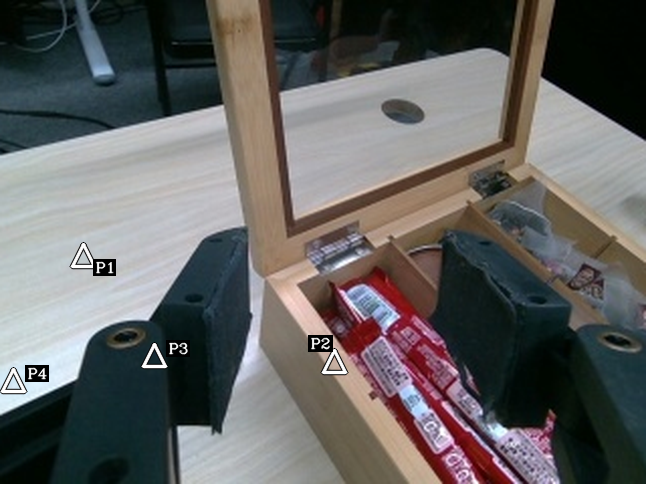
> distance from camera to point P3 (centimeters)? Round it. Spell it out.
Six centimetres.
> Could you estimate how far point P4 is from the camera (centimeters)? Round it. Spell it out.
Twenty-five centimetres.
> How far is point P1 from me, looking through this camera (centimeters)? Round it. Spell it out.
Thirty-one centimetres.
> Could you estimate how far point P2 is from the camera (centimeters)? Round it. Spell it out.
Twenty centimetres.
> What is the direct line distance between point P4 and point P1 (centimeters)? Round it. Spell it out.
Nine centimetres.
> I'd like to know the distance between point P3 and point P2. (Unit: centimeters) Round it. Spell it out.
Fifteen centimetres.
